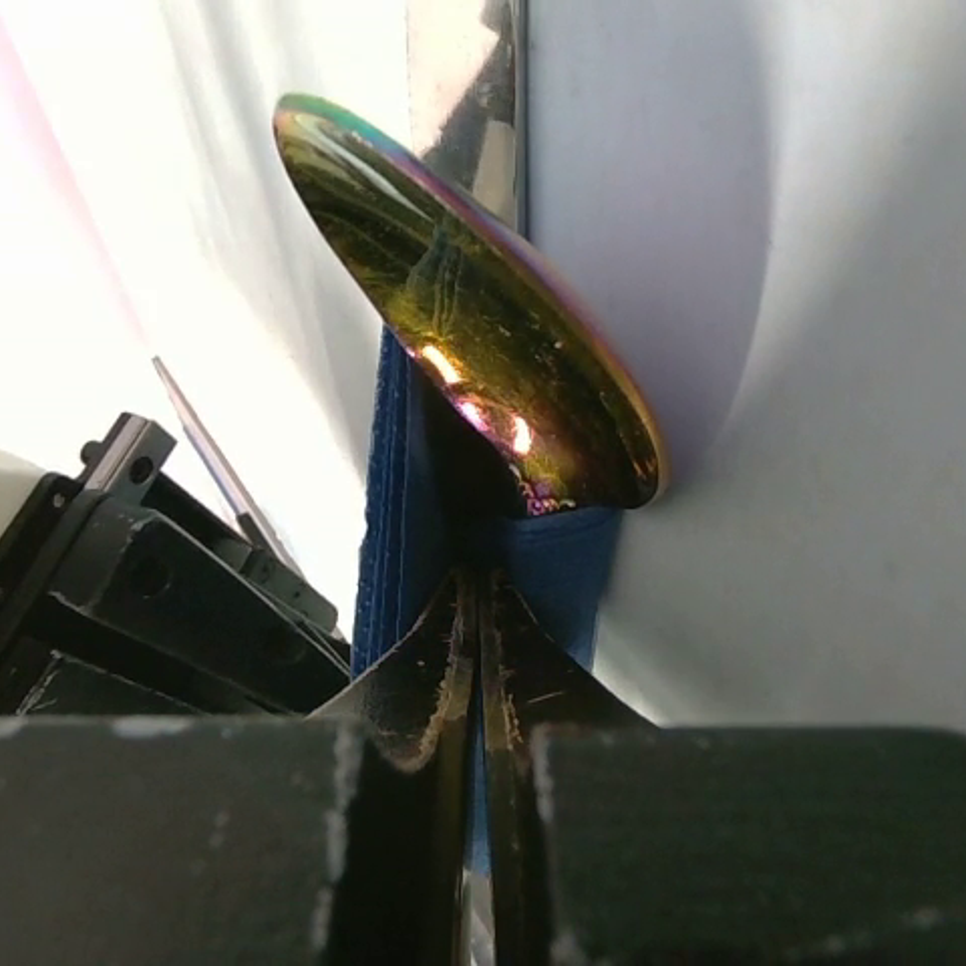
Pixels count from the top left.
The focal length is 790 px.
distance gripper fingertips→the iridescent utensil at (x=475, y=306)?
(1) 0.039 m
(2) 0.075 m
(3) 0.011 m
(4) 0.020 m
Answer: 2
